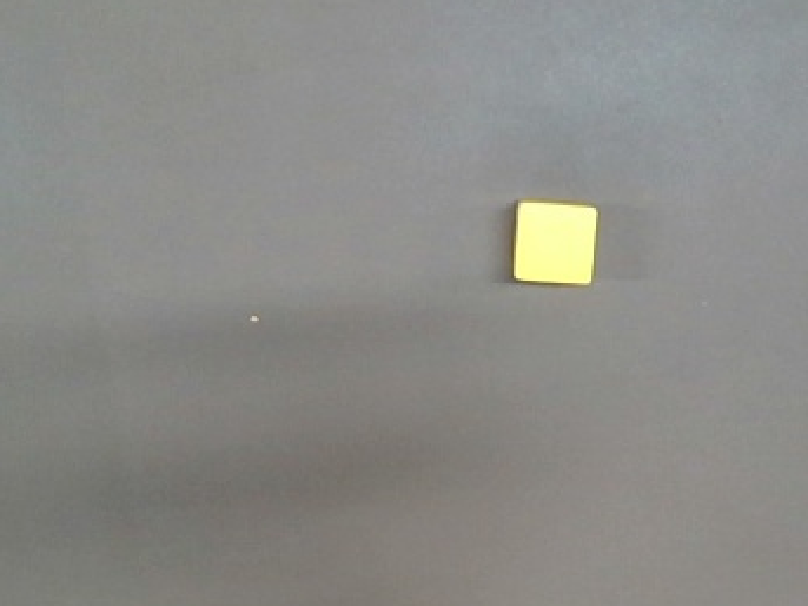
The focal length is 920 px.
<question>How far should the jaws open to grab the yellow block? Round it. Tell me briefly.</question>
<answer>To fit around the yellow block, the fingers should spread 5 cm.</answer>
